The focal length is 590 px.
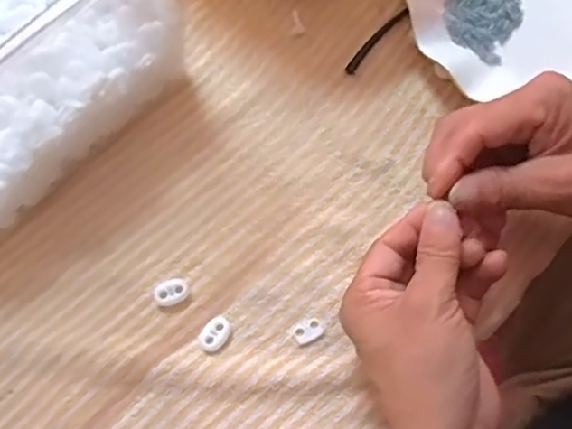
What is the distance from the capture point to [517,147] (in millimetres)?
306

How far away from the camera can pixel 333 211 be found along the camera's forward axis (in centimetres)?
39.3

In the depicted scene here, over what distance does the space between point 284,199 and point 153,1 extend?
14.2 centimetres

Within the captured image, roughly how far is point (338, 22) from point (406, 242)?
0.637 ft

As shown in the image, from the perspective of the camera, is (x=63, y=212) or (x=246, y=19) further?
(x=246, y=19)

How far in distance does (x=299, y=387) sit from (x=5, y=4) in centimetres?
30.2

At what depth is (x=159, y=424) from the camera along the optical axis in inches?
13.69

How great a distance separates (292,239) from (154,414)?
13.8 centimetres

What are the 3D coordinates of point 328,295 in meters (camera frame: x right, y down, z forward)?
(0.027, 0.052, 0.372)

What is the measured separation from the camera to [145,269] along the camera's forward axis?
383 millimetres

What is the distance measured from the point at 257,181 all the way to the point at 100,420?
0.592ft

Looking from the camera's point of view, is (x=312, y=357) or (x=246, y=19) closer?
(x=312, y=357)

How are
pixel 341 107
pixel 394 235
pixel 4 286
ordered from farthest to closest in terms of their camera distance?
pixel 341 107 → pixel 4 286 → pixel 394 235

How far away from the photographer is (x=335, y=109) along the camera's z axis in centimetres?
42.1

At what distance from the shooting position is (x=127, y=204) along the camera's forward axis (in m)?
0.400

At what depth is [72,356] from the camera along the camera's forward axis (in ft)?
1.184

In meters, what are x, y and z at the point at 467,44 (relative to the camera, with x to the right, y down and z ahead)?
(0.125, -0.114, 0.420)

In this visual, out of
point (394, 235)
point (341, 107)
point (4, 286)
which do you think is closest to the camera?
point (394, 235)

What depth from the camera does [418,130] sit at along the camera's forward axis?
413 millimetres

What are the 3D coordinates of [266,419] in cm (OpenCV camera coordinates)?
(-1.2, 12.4, 34.6)

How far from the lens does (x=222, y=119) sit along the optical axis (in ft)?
1.362

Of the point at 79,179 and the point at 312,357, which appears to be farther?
the point at 79,179

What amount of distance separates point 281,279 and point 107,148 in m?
0.149
